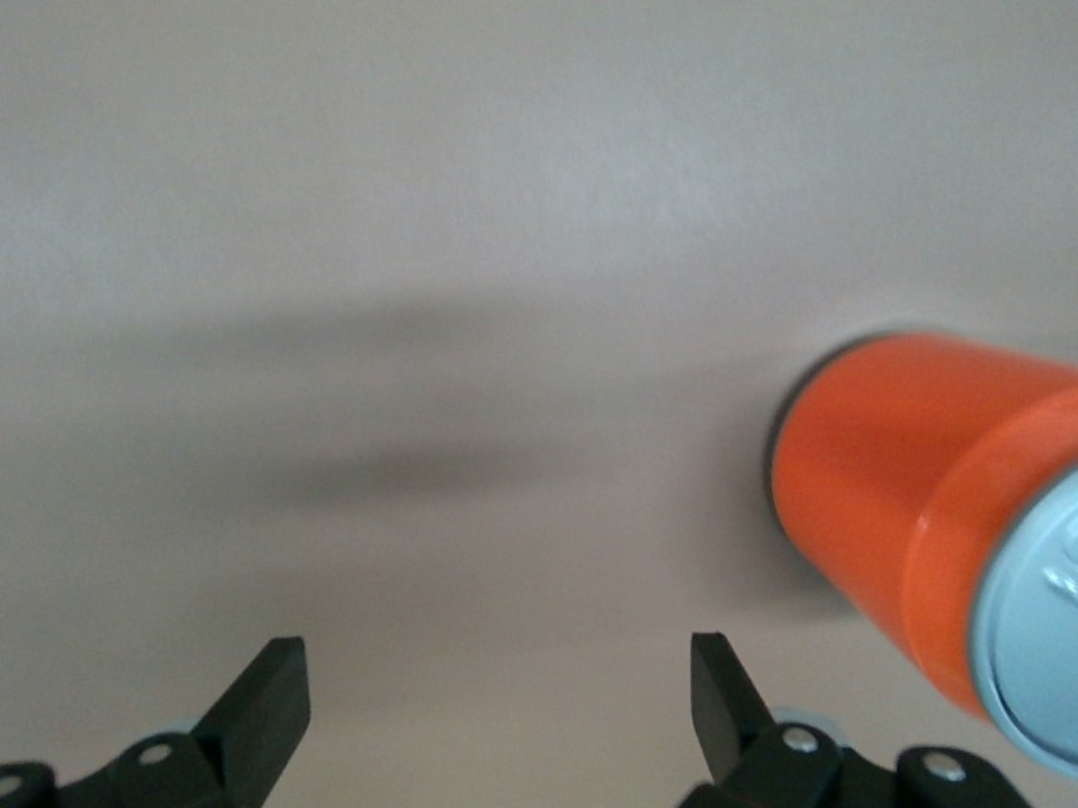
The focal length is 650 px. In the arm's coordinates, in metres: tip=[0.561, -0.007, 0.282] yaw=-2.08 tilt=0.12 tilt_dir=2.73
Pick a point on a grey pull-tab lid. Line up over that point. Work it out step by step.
Grey pull-tab lid: pixel (1023, 643)
Where the gripper would land: (517, 399)
Error right in the image ~ 0.207 m
Error up in the image ~ -0.061 m
Image right, in the arm's axes = (cos(yaw), sin(yaw)) = (cos(-2.08), sin(-2.08)) = (-0.487, -0.873)
Image up, in the arm's axes = (-sin(yaw), cos(yaw)) = (0.873, -0.487)
Move = error right * image right + error up * image up = 0.207 * (-0.487, -0.873) + (-0.061) * (0.873, -0.487) = (-0.154, -0.151) m
New position = tip + move = (0.561, -0.007) + (-0.154, -0.151) = (0.407, -0.158) m
Length of the move = sqrt((-0.154)**2 + (-0.151)**2) = 0.216 m
Lined up before moving (within 0.02 m)? 0.216 >= 0.02, so no
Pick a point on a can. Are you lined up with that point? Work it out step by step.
Can: pixel (922, 453)
Where the gripper would land: (517, 399)
Error right in the image ~ 0.193 m
Error up in the image ~ 0.000 m
Image right, in the arm's axes = (cos(yaw), sin(yaw)) = (cos(-2.08), sin(-2.08)) = (-0.487, -0.873)
Image up, in the arm's axes = (-sin(yaw), cos(yaw)) = (0.873, -0.487)
Move = error right * image right + error up * image up = 0.193 * (-0.487, -0.873) + 0.000 * (0.873, -0.487) = (-0.094, -0.168) m
New position = tip + move = (0.561, -0.007) + (-0.094, -0.168) = (0.467, -0.175) m
Length of the move = sqrt((-0.094)**2 + (-0.168)**2) = 0.193 m
Lined up (within 0.02 m)? 0.193 >= 0.02, so no
